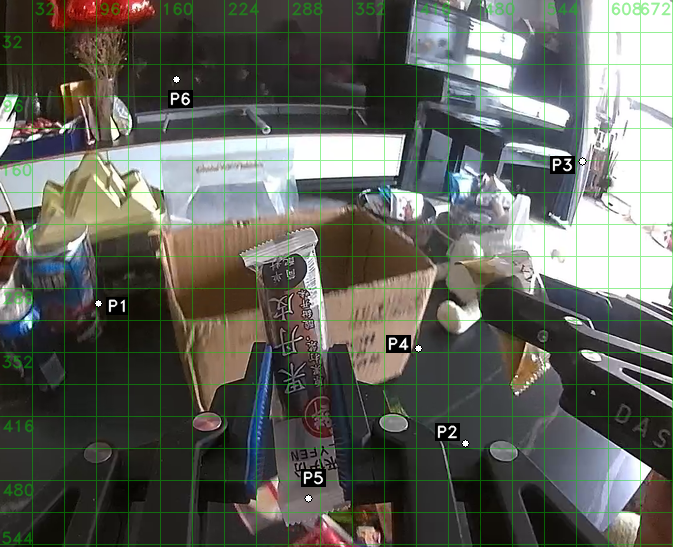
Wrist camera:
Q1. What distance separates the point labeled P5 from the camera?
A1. It's about 0.104 m away.

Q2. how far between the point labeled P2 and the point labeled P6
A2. Roughly 1.639 m.

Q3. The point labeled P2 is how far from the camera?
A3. 0.345 m from the camera.

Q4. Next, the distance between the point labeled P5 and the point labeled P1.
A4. The distance is about 0.391 m.

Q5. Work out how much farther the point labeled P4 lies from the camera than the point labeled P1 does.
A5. Roughly 0.087 m.

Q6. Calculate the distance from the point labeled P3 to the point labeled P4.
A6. Best guess: 2.133 m.

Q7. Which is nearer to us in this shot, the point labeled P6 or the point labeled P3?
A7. The point labeled P6 is closer.

